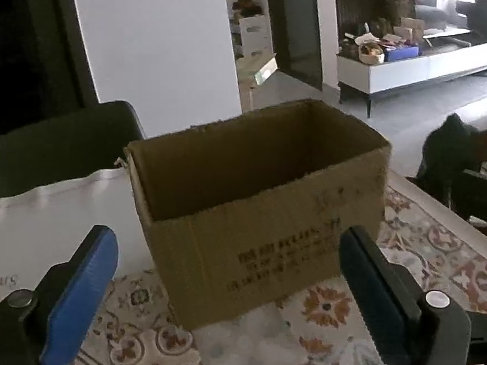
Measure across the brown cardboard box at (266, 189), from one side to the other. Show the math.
Actual size ≈ 20.5 cm
Opposite edges: (247, 115), (293, 293)
Size in the image = √((293 - 247)² + (293 - 115)²) = 184 px
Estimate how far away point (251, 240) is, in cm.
27.9
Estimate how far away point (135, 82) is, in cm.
135.3
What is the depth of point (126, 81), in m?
1.34
